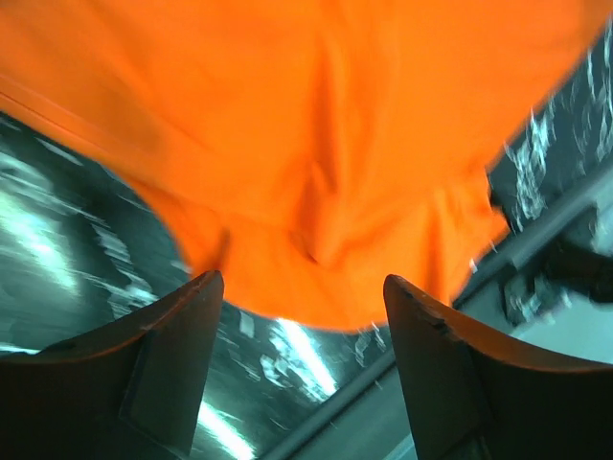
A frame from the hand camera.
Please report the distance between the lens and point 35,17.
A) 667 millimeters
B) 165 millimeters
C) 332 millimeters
B
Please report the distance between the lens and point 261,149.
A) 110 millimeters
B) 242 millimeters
B
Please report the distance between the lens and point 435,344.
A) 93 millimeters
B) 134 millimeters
A
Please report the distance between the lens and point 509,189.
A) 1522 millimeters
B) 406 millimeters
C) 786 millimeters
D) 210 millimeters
B
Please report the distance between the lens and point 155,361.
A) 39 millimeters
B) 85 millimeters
B
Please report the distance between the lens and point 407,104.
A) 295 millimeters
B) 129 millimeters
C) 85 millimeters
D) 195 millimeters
A
